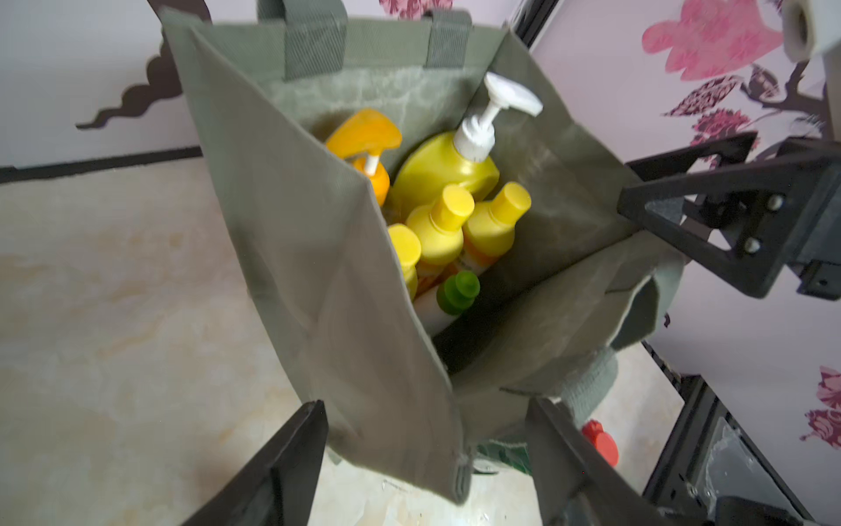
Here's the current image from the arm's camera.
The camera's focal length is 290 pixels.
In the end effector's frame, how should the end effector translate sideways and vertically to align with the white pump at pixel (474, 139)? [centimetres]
right by 4cm, then up by 5cm

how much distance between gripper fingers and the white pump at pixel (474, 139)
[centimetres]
about 22cm

